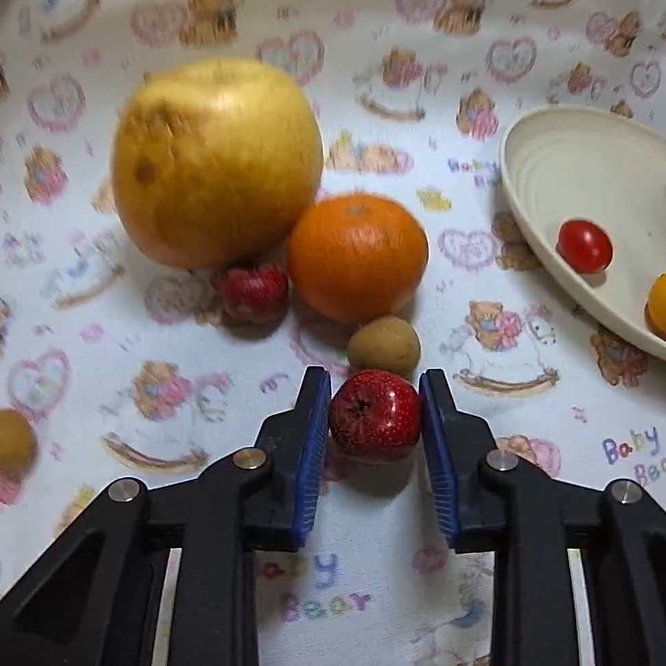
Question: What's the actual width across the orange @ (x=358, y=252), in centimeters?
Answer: That'd be about 4.9 cm.

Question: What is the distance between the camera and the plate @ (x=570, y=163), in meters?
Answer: That's 0.230 m.

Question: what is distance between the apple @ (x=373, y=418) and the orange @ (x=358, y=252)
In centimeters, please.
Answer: I get 5.6 cm.

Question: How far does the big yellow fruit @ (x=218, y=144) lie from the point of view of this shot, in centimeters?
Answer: That's 12.2 cm.

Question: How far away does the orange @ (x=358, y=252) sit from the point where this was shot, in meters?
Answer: Maybe 0.136 m.

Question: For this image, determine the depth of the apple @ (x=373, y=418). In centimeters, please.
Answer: 10.2 cm or so.

